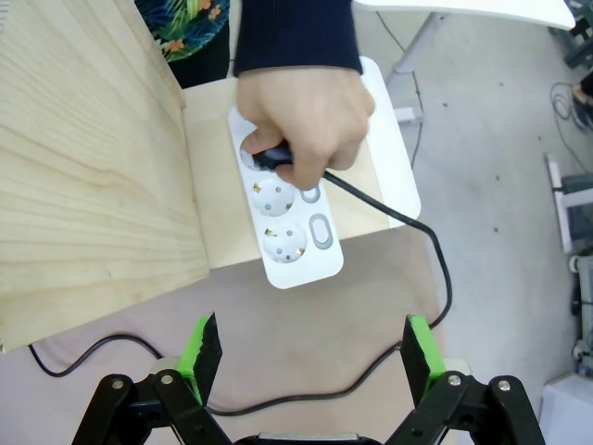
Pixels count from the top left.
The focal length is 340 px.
Report the depth difference of pixel (x=536, y=75) with respect to the power strip at (x=301, y=255).
Answer:
45.9 inches
At what distance from the camera does pixel (x=30, y=83) appear?
Answer:
3.0 inches
Range to pixel (x=56, y=82)?
Answer:
3.7 inches
What distance separates pixel (x=352, y=230) from the camera?
Answer:
13.3 inches
Depth reading at pixel (x=552, y=433)?
Answer:
45.9 inches
Measured from the camera, is pixel (x=174, y=395) farther than pixel (x=349, y=332)?
Answer:
no
